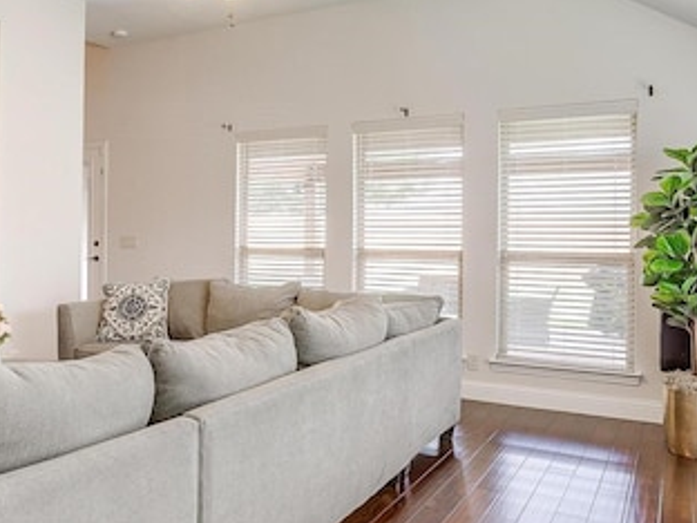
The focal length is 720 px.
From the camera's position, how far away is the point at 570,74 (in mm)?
5343

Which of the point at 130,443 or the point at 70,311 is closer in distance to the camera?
the point at 130,443

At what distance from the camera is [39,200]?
5.19 meters

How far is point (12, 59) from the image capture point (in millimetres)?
4976

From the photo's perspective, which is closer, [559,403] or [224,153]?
[559,403]

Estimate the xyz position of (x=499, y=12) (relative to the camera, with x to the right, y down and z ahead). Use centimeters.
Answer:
(109, -185, 552)

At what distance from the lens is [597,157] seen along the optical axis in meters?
5.32

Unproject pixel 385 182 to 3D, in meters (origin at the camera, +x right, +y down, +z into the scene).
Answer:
(0.27, -0.65, 5.99)

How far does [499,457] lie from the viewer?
4188 millimetres

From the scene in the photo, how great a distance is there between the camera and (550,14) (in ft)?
17.6

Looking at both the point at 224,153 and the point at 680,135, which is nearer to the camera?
the point at 680,135

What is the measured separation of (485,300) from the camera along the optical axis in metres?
5.64

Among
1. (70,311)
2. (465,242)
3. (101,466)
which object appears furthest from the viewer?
(465,242)

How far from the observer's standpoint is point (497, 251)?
5.60 meters

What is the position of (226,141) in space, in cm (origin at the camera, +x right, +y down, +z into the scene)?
(-114, -111, 654)

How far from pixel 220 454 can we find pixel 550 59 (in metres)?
4.29

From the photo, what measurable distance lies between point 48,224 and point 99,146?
2046 mm

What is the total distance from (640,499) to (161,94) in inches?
206

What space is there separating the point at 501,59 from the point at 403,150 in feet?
3.26

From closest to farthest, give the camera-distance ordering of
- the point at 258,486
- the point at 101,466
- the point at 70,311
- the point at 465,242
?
the point at 101,466, the point at 258,486, the point at 70,311, the point at 465,242

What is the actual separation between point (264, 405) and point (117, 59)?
5780 mm

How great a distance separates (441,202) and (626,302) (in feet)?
4.83

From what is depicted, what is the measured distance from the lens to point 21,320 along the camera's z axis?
5092 millimetres
